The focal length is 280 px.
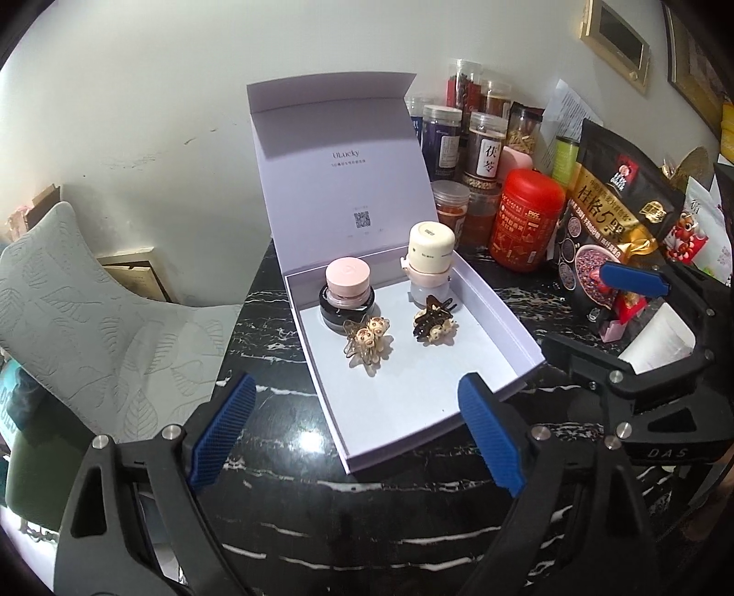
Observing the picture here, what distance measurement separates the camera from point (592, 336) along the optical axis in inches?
12.44

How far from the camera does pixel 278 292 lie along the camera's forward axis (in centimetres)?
39.0

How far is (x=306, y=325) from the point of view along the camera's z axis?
343mm

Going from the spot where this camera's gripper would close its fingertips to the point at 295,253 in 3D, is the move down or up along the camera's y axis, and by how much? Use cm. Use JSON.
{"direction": "up", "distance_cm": 8.3}

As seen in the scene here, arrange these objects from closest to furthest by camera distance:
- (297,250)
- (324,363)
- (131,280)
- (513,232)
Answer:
(324,363) → (297,250) → (513,232) → (131,280)

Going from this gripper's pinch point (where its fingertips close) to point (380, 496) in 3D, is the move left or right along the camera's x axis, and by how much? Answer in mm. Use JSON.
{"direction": "right", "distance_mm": 21}

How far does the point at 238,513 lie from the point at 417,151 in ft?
1.572

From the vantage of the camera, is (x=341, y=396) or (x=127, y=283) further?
(x=127, y=283)

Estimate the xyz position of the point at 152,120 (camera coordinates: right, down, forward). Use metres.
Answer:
(-0.452, -0.379, 0.403)

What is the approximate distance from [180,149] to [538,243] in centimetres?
70.8

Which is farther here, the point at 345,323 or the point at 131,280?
the point at 131,280

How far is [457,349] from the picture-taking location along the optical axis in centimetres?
31.5

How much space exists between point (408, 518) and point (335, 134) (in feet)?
1.431

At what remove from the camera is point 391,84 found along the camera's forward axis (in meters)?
0.308

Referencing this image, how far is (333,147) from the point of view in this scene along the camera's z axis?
32.5cm

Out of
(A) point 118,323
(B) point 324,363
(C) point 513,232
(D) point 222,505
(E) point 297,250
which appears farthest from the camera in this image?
(A) point 118,323

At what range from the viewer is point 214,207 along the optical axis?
569mm

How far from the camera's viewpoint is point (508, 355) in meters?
0.290

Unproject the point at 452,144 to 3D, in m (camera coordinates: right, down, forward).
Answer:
(0.137, -0.220, 0.355)

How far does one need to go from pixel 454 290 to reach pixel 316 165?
24.8cm

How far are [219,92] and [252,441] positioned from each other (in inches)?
22.58

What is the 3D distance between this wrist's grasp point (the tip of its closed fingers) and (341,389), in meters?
0.167

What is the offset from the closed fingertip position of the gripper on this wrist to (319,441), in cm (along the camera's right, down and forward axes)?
(-3.8, 10.8, 11.4)

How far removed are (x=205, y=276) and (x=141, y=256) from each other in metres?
0.231

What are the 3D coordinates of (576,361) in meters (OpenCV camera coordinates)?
(0.102, 0.032, 0.100)

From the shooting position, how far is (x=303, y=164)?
1.045 ft

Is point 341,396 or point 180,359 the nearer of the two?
point 341,396
